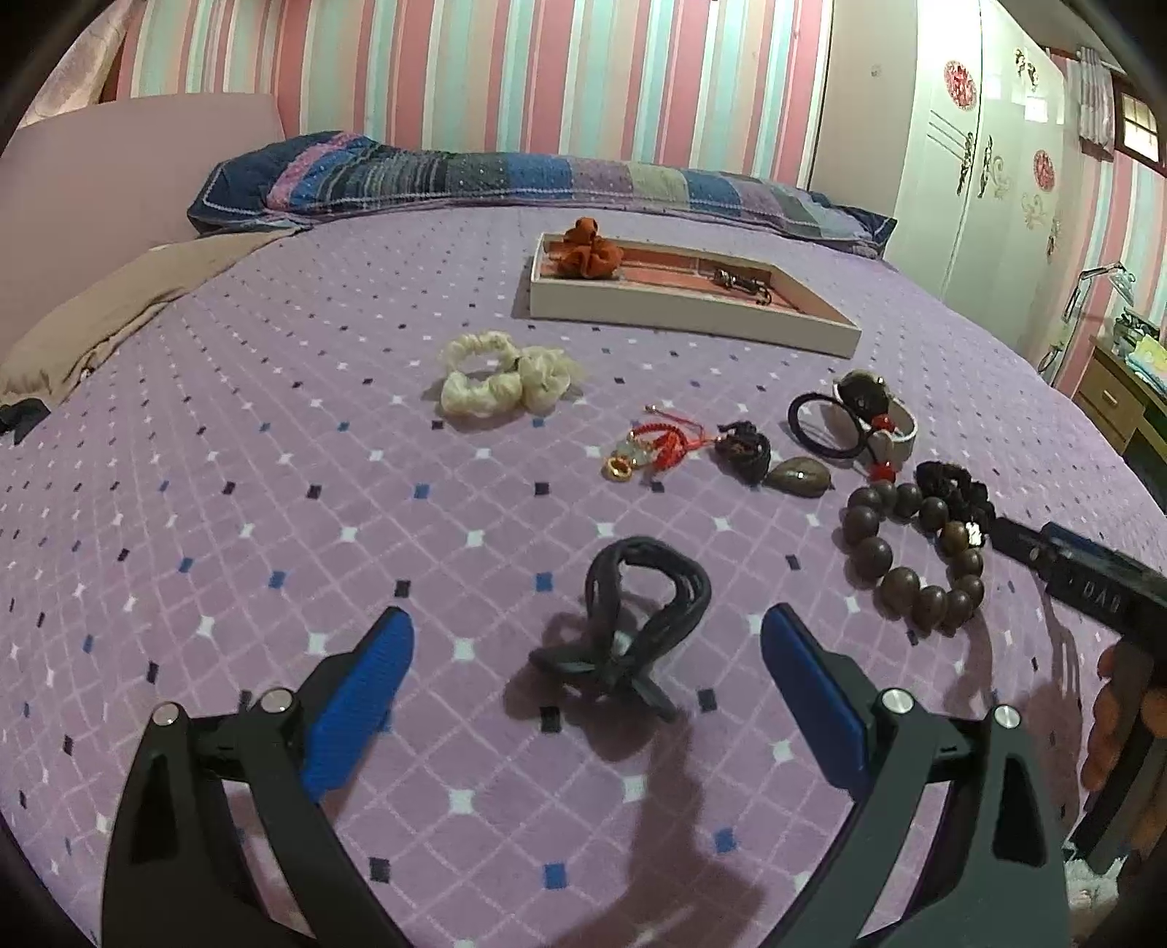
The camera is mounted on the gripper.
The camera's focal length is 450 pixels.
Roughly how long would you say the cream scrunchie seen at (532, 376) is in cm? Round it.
It comes to about 8 cm.
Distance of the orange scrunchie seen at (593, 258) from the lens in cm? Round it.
The depth is 45 cm.
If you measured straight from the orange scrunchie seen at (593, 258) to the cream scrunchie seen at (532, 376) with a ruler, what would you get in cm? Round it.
It's about 29 cm.
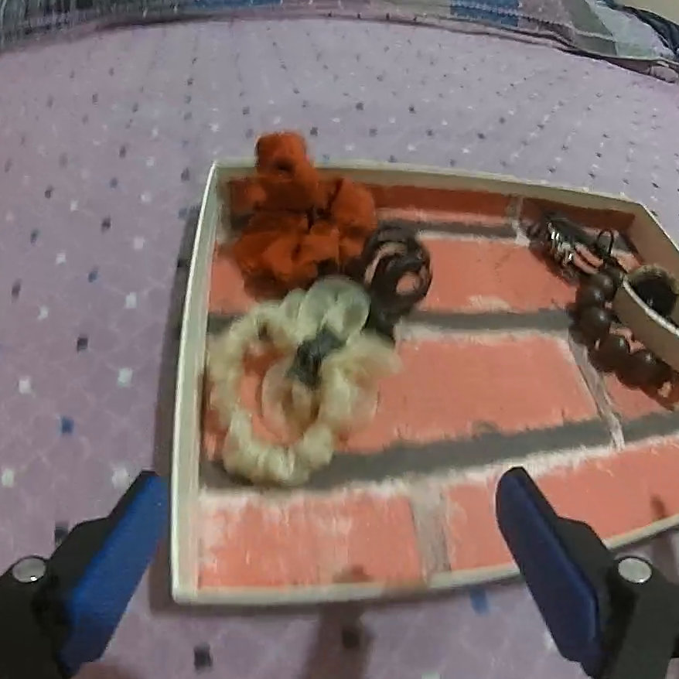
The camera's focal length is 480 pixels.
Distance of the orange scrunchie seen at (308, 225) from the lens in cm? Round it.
The depth is 23 cm.
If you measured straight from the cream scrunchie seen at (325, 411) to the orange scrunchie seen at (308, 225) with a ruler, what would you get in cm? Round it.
It's about 10 cm.
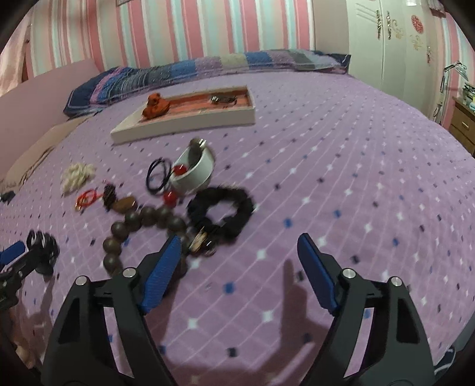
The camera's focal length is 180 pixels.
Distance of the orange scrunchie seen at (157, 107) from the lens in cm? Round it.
The depth is 43 cm.
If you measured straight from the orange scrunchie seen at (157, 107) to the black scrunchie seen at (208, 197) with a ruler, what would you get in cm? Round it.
It's about 39 cm.
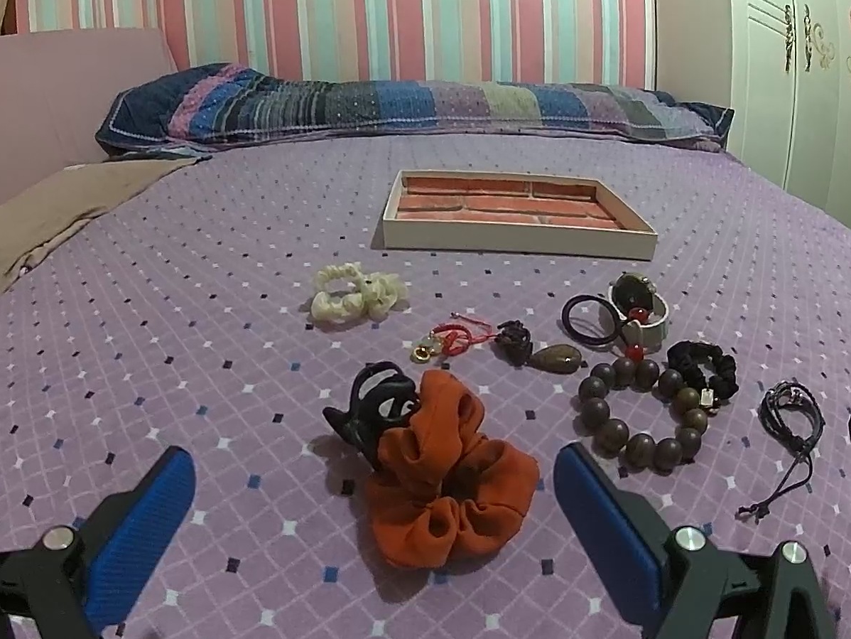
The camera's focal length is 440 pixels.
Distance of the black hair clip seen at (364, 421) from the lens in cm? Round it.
The depth is 21 cm.
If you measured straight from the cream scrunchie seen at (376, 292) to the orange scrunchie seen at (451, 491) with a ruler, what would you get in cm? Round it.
It's about 18 cm.
